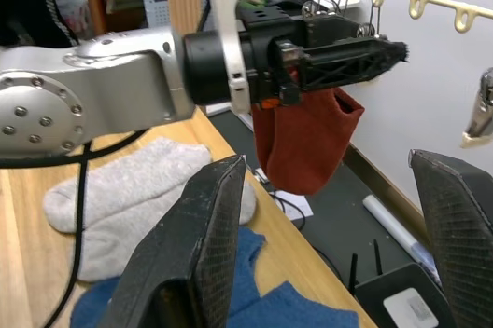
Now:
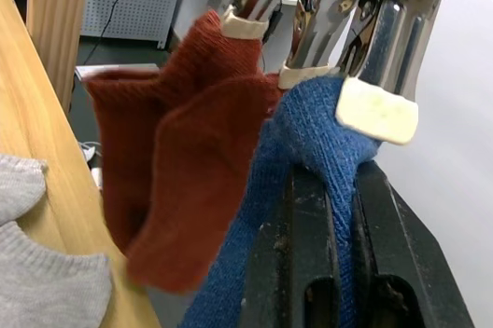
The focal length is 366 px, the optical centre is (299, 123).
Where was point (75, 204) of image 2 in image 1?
hidden
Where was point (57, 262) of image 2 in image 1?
hidden
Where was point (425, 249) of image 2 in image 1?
on the gripper
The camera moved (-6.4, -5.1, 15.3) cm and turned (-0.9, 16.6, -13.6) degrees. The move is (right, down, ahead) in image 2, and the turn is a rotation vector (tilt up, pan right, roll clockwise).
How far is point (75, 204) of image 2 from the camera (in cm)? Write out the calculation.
Match in image 1: hidden, so can't triangulate
Depth by eye ≈ 26.2 cm
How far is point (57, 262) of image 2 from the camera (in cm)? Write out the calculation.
Match in image 1: hidden, so can't triangulate
Depth by eye ≈ 22.4 cm
